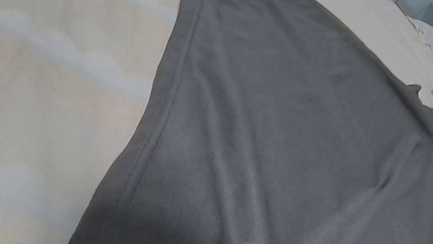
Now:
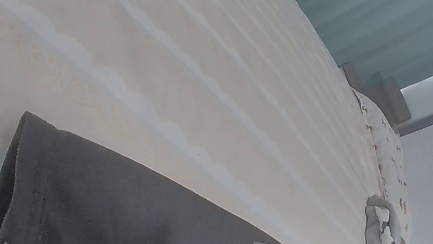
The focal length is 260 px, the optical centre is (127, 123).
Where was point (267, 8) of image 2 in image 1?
out of view
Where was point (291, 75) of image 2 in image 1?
out of view
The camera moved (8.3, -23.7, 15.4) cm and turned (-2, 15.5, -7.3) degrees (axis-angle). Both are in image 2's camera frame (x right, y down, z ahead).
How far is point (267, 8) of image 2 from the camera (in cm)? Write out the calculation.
Same point in image 1: out of view, so can't triangulate
Estimated depth ~ 47.7 cm
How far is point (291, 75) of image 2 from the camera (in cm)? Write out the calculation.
Same point in image 1: out of view, so can't triangulate
Estimated depth ~ 40.0 cm
